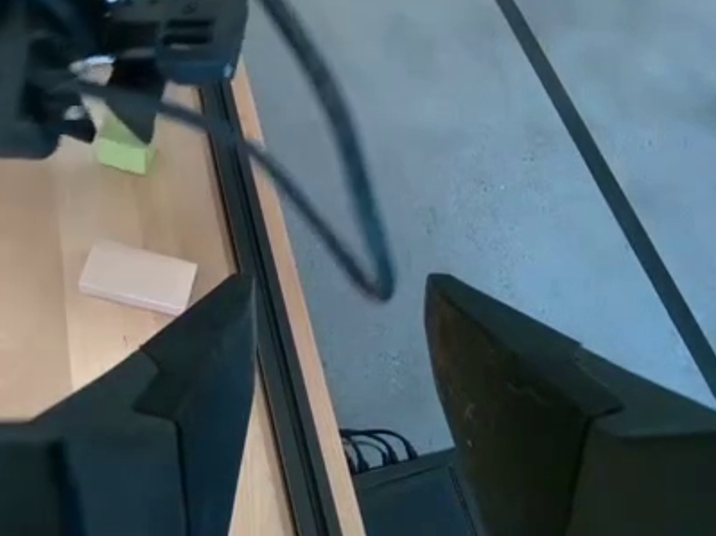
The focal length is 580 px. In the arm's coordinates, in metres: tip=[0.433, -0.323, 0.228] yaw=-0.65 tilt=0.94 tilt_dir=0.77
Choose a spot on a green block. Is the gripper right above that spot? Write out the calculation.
Green block: pixel (122, 153)
Going straight down, the gripper lands at: (216, 479)
Offset right in the image ≈ -0.075 m
Offset up in the image ≈ 0.185 m
Image right, in the arm's axes = (cos(yaw), sin(yaw)) = (cos(-0.65), sin(-0.65)) = (0.796, -0.605)
Image up, in the arm's axes = (-sin(yaw), cos(yaw)) = (0.605, 0.796)
Move = offset right · image right + offset up · image up = -0.075 · (0.796, -0.605) + 0.185 · (0.605, 0.796) = (0.052, 0.193) m
Target = tip + move = (0.433, -0.323) + (0.052, 0.193) = (0.485, -0.130) m
Length of the move = √(0.052² + 0.193²) = 0.200 m
Lined up (within 0.02 m)? 0.200 ≥ 0.02, so no
